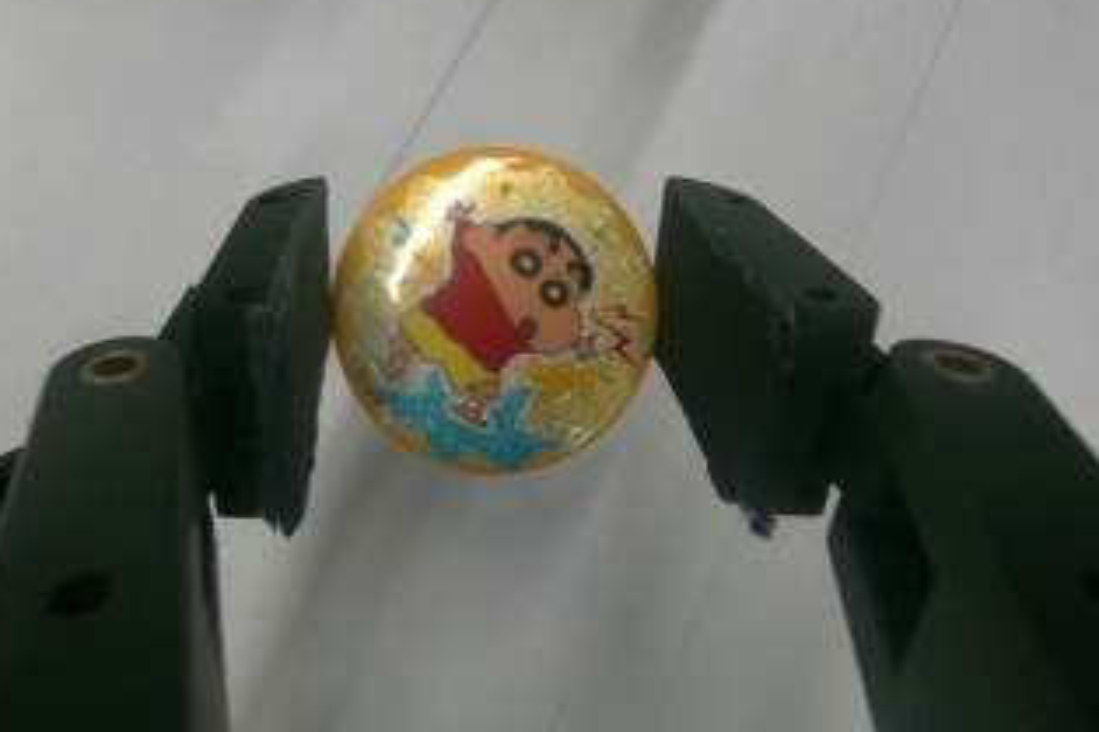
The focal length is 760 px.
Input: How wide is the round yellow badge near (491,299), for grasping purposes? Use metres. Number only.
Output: 0.040
